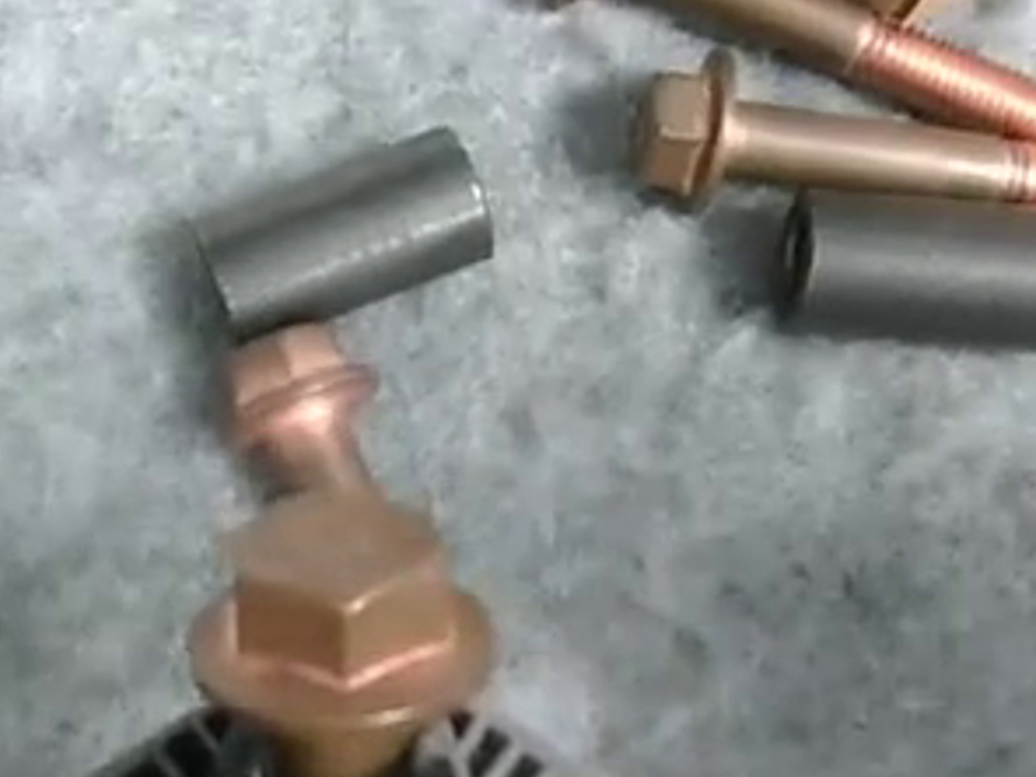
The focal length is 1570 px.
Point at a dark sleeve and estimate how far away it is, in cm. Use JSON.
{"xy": [344, 232], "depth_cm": 18.9}
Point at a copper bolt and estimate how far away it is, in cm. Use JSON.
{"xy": [344, 659], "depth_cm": 10.7}
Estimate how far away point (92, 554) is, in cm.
19.3
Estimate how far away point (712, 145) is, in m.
0.194
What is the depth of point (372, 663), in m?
0.109
